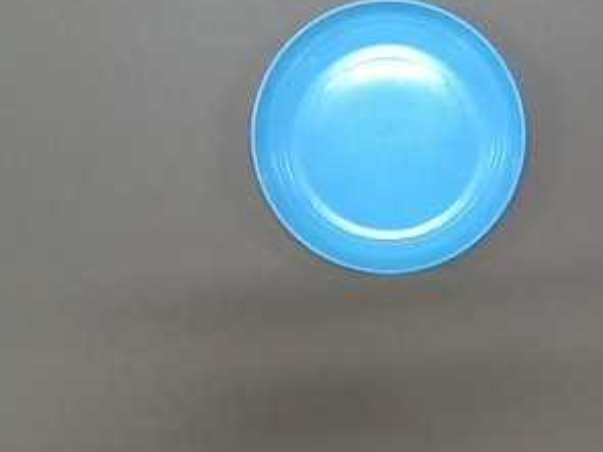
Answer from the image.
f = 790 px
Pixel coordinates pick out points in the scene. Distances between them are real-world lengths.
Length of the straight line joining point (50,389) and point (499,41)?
17.3 inches
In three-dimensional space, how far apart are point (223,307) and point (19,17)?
10.3 inches
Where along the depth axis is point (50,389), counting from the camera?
25.4 inches
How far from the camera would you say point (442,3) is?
22.7 inches
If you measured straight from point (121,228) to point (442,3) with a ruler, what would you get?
11.6 inches
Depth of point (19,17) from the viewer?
23.8 inches
